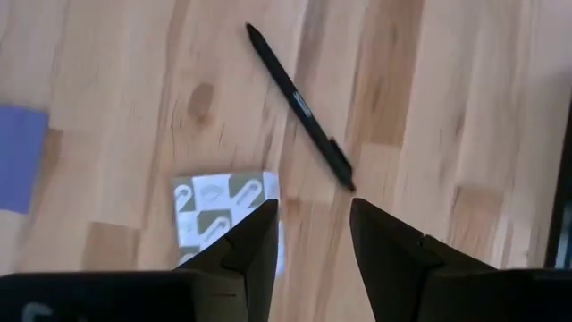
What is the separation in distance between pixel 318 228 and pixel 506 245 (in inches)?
5.57

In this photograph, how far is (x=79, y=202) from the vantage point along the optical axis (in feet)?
0.704

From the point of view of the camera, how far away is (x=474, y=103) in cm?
21.6

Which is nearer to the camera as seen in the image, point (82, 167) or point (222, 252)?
point (222, 252)

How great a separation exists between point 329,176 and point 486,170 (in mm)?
118

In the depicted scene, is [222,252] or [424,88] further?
[424,88]

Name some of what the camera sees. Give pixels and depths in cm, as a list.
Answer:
- white patterned packet [224, 215]: 20.9 cm
- black pen [299, 106]: 21.2 cm

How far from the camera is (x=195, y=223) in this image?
0.210 m

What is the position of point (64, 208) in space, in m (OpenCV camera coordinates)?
(-0.169, 0.035, 0.215)

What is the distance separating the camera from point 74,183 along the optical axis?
0.215 metres

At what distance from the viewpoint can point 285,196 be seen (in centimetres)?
21.5

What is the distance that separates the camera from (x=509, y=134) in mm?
216

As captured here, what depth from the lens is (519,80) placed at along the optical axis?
216 millimetres

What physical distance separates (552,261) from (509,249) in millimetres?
31

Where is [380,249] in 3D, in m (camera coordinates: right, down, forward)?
(0.024, 0.024, 0.079)

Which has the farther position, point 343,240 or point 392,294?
point 343,240

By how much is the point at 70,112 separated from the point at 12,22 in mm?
79

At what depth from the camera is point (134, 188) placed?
8.46 inches
